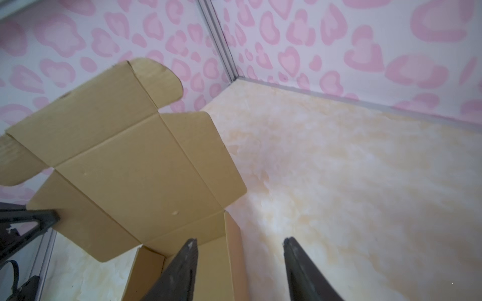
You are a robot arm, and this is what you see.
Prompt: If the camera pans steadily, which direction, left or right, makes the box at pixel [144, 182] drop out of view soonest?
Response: Right.

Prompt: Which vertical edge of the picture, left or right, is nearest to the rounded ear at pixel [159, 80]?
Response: Left.

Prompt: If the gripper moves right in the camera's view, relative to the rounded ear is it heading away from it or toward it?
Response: Away from it.

